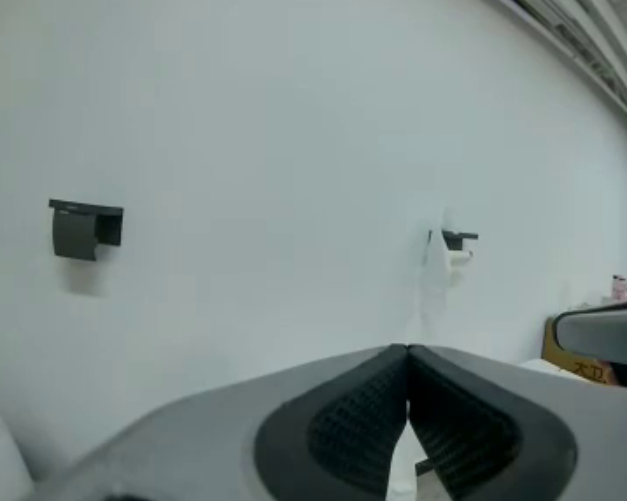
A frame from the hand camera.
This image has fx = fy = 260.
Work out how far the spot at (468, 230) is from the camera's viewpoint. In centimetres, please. 94.4 centimeters.
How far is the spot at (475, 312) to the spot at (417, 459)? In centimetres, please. 70.9 centimeters.
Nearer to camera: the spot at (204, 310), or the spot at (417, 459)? The spot at (204, 310).
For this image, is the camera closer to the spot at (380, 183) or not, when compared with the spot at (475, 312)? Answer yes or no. Yes.
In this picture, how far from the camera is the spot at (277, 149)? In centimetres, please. 77.7 centimeters.
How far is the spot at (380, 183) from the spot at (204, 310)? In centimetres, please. 66.7 centimeters.
